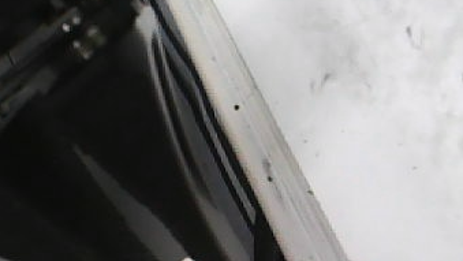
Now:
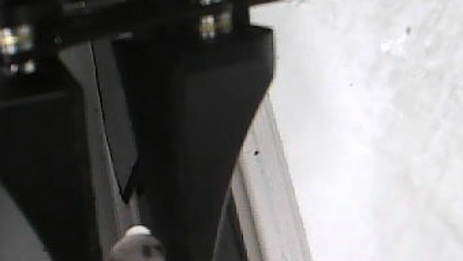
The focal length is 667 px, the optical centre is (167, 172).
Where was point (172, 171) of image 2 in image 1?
moved
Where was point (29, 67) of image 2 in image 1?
moved
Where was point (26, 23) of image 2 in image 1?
moved
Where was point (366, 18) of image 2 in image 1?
[408, 77]
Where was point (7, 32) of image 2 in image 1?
moved
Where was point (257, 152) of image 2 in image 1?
out of view
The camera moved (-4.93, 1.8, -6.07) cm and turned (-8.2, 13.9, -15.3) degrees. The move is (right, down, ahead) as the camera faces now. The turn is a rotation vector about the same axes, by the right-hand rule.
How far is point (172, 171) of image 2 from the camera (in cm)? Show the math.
Same point in image 1: it moved, so can't triangulate
Depth by eye ≈ 13.1 cm
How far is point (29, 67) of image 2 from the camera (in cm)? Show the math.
Same point in image 1: it moved, so can't triangulate
Depth by eye ≈ 11.4 cm
